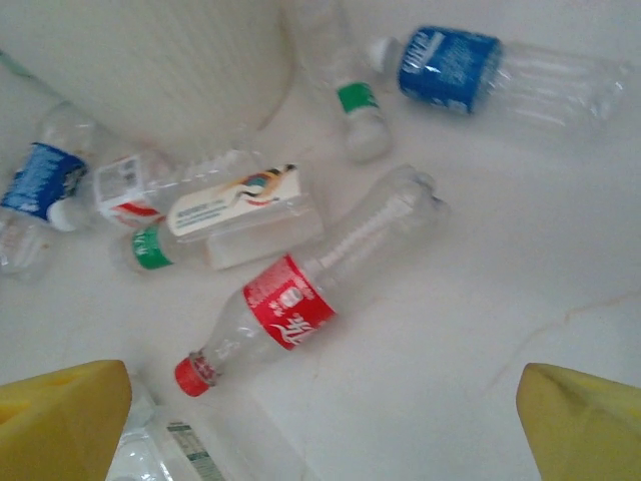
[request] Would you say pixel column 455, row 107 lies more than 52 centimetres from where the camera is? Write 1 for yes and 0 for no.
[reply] 0
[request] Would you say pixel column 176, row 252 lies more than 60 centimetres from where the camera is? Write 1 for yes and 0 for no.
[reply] 0
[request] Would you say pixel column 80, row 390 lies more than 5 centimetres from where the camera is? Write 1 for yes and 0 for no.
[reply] 1
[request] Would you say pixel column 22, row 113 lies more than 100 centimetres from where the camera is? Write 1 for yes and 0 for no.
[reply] 0
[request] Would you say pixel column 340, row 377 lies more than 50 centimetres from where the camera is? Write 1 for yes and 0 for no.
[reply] 0
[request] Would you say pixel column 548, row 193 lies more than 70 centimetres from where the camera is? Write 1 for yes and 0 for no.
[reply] 0
